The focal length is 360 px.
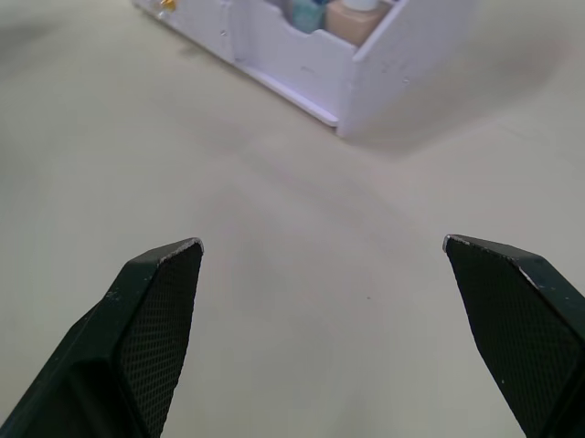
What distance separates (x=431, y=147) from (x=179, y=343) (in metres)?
0.242

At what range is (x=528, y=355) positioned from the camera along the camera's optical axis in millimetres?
68

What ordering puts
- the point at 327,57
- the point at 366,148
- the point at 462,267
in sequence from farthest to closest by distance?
the point at 366,148
the point at 327,57
the point at 462,267

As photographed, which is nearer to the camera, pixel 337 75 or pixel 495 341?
pixel 495 341

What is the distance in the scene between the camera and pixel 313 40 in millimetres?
224

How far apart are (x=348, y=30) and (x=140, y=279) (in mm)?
219

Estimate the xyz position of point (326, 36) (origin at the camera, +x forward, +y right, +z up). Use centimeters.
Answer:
(21.6, 1.9, 11.1)

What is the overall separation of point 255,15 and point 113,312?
24.0 cm

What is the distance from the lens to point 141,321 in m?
0.063

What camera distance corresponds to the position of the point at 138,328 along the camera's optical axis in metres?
0.062

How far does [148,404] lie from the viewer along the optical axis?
2.54 inches

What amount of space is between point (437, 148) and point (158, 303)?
9.81 inches

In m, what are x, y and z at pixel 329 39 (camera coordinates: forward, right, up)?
(0.216, 0.021, 0.108)

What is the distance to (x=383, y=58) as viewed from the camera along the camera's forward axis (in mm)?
231

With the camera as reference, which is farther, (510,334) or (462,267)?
(462,267)

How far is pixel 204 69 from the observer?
305 mm

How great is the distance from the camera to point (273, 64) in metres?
0.260

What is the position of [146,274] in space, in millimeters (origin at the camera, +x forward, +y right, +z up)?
(69, -29, -11)

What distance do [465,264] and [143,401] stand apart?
80 mm

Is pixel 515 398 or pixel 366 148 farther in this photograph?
pixel 366 148

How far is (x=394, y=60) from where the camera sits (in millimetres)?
246

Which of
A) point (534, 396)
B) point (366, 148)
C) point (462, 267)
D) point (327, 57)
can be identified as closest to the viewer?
point (534, 396)

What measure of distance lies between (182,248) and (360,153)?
198 millimetres
